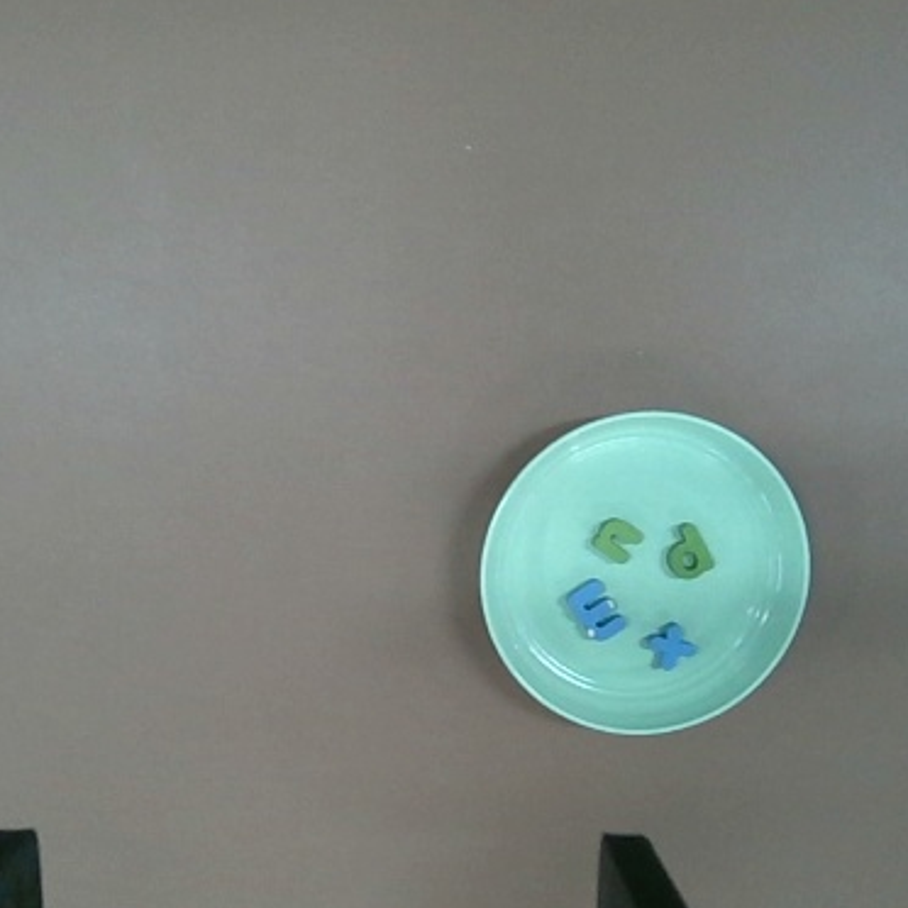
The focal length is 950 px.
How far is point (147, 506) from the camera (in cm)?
59.4
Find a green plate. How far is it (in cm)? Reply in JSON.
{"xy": [660, 472], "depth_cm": 58.1}
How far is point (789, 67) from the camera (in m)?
0.551
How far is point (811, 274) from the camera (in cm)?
56.9
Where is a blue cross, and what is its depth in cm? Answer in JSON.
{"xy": [667, 643], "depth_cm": 59.2}
